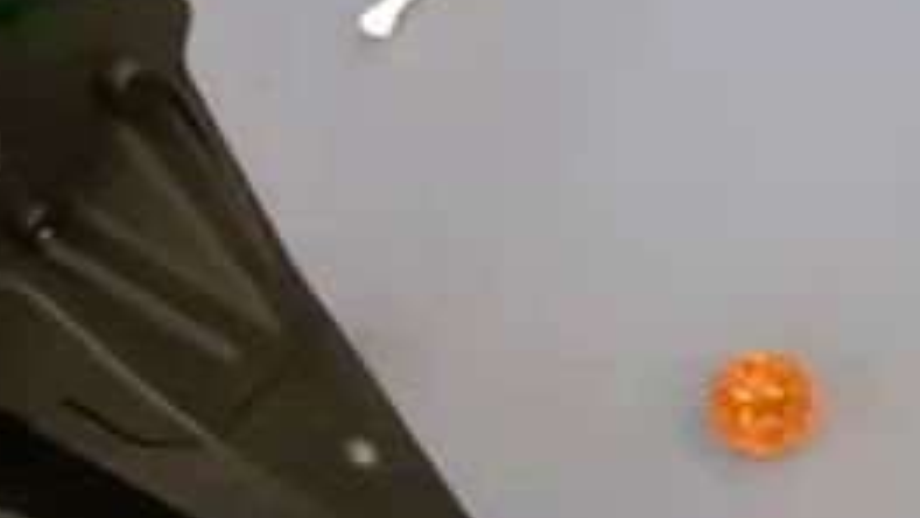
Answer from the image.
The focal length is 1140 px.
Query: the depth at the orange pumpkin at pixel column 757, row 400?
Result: 24.9 cm
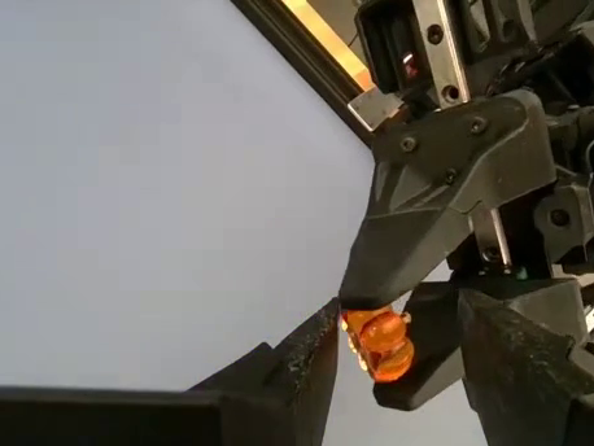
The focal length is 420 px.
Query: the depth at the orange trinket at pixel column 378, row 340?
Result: 10.0 cm
